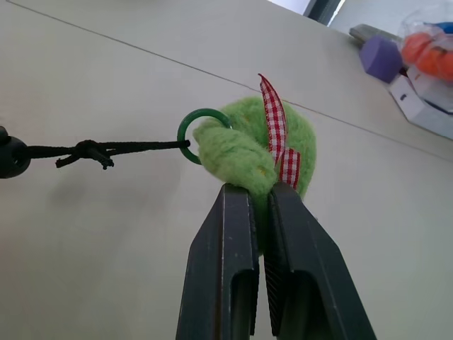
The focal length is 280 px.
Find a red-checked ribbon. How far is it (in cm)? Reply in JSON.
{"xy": [288, 157], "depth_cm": 10.4}
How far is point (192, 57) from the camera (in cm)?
30.4
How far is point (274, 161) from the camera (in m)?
0.097
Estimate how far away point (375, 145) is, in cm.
31.0
